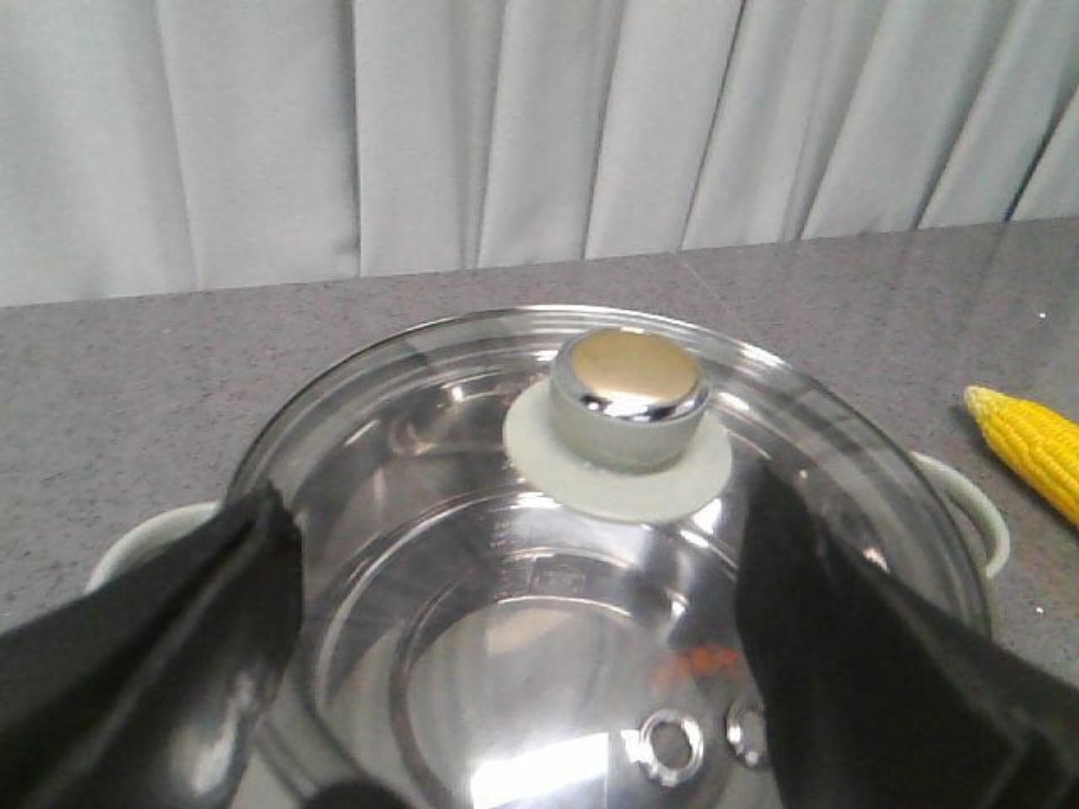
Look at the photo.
Please say whether the round knob appears left or right of the corn in the photo. Return JSON. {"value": "left"}
For the round knob to reach the corn, which depth direction relative to the camera is needed: farther or closer? Return JSON. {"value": "farther"}
is a 20mm opening between the fingers wide enough for the round knob? Return JSON. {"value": false}
